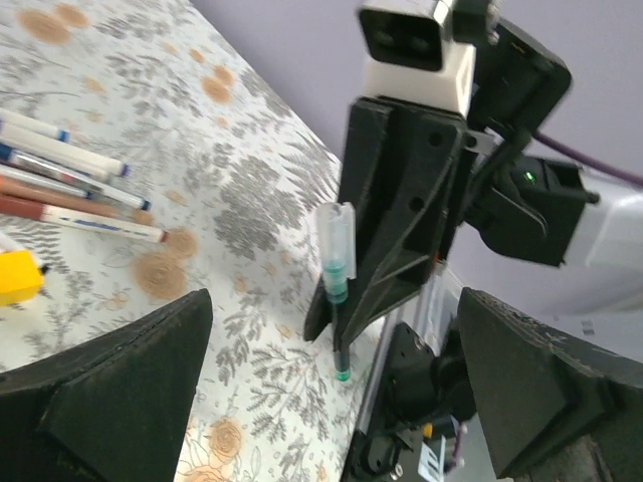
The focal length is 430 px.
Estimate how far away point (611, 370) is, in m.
0.08
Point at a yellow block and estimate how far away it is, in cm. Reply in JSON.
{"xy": [9, 278], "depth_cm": 25.9}
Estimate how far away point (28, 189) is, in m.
0.31
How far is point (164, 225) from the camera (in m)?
0.39
